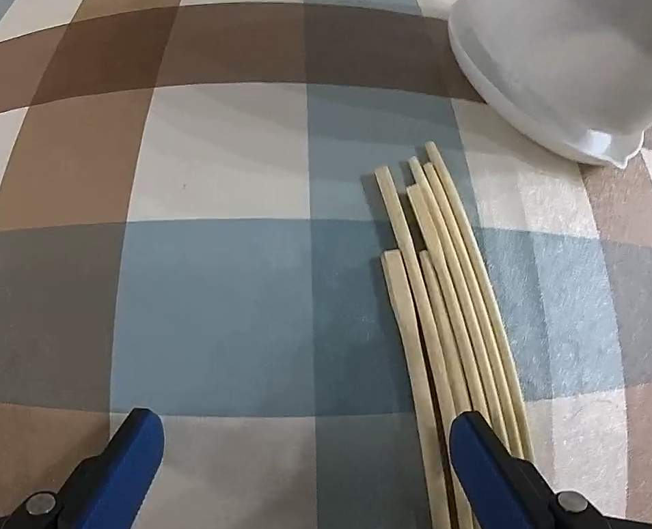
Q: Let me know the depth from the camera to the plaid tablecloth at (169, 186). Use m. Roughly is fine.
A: 0.14 m
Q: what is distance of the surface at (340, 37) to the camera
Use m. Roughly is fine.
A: 0.18 m
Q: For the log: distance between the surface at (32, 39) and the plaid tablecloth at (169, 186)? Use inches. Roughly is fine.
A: 6 in
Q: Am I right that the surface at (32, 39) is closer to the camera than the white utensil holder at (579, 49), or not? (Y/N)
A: N
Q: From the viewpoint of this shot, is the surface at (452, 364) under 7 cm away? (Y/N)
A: N
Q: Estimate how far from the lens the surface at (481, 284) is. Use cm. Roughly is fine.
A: 14 cm
